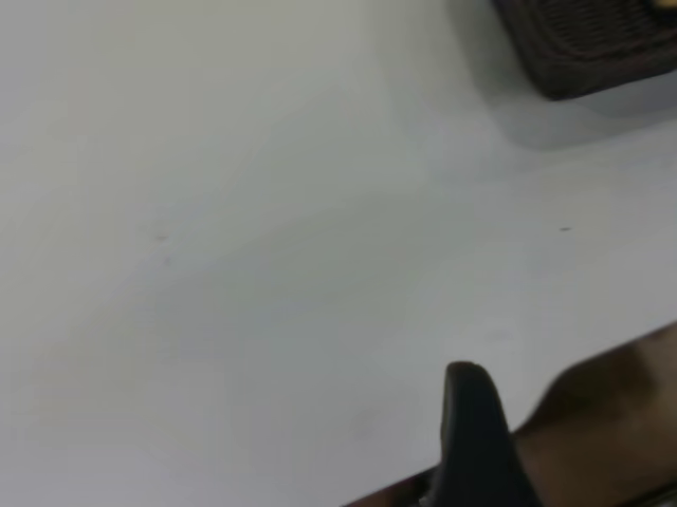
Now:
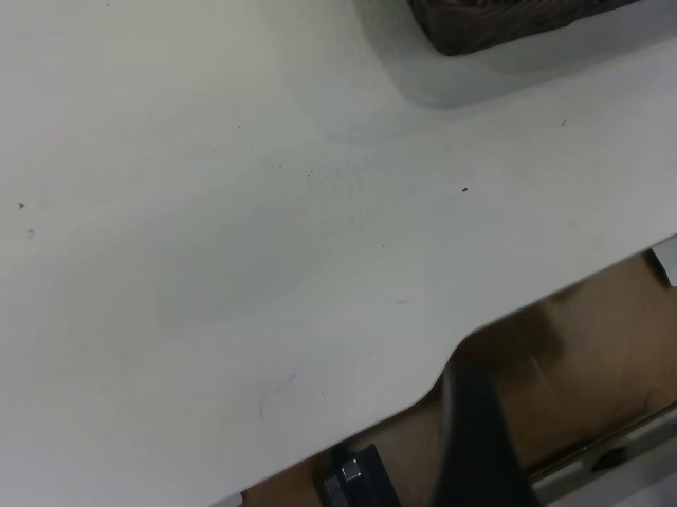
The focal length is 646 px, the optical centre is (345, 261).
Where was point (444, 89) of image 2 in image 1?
[548, 132]
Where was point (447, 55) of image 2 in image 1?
[553, 100]
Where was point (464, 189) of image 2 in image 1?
[564, 228]
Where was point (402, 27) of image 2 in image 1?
[509, 74]
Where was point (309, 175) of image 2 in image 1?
[416, 210]
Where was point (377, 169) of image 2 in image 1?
[481, 206]
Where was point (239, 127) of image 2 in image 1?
[354, 164]
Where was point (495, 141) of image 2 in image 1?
[597, 182]
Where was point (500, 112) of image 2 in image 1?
[603, 155]
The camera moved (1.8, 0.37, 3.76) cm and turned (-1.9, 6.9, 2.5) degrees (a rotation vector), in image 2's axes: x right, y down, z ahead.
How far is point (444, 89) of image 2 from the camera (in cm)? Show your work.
In image 1: (548, 132)
Lens distortion: small
With the camera's turn undone = (548, 132) rotated by (1.9, -6.9, -2.5) degrees = (460, 107)
Shift in y = 107 - 89 = 18 px
Pixels from centre = 107 - 261 = -154 px
Depth = (focal length · move down - pixels from centre · move ahead) / shift = (646 · 0.37 - (-154) · 3.76) / 18 = (239.02 - (-579.04)) / 18 = 818.06 / 18 = 45.4 cm
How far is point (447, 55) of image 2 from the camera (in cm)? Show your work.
In image 1: (553, 100)
Lens distortion: small
With the camera's turn undone = (553, 100) rotated by (1.9, -6.9, -2.5) degrees = (464, 75)
Shift in y = 75 - 55 = 20 px
Pixels from centre = 75 - 261 = -186 px
Depth = (focal length · move down - pixels from centre · move ahead) / shift = (646 · 0.37 - (-186) · 3.76) / 20 = (239.02 - (-699.36)) / 20 = 938.38 / 20 = 46.9 cm
